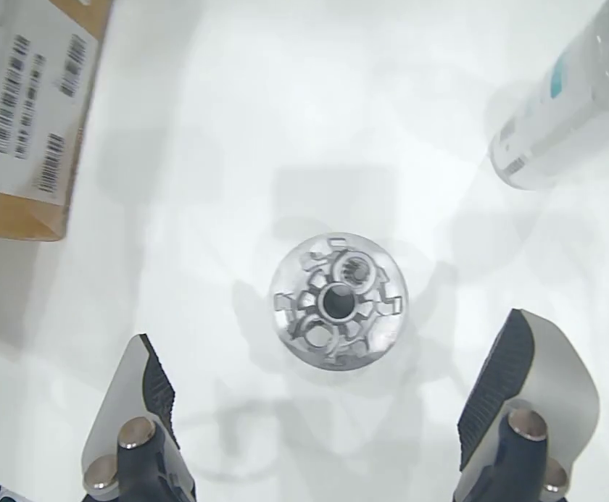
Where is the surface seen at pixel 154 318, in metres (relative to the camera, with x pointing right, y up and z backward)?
(-0.093, -0.043, -0.222)

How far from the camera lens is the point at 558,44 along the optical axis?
0.169 metres

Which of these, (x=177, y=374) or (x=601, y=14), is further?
(x=177, y=374)

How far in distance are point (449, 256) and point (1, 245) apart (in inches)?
11.38

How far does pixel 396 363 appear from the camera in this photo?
188 millimetres

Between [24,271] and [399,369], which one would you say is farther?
[24,271]

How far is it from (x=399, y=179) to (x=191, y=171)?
0.120m

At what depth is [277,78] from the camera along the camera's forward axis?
20.3 cm

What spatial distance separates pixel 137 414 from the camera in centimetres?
8.4

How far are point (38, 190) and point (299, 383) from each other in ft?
0.606

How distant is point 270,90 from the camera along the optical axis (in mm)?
204

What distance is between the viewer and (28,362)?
244mm

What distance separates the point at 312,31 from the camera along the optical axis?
19.8 cm

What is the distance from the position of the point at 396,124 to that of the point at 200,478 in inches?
9.66

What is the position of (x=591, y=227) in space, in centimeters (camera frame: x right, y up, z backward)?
(14.8, 1.3, -16.4)

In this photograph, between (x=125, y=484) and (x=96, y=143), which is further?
(x=96, y=143)

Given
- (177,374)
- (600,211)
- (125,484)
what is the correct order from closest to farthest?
1. (125,484)
2. (600,211)
3. (177,374)

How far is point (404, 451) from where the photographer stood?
18.6 cm

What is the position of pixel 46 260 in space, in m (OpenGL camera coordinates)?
(-0.168, -0.007, -0.240)

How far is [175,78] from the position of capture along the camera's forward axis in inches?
8.54

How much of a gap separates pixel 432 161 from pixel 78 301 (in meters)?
0.233

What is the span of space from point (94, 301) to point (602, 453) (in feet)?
1.041

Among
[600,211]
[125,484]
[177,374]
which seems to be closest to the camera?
[125,484]
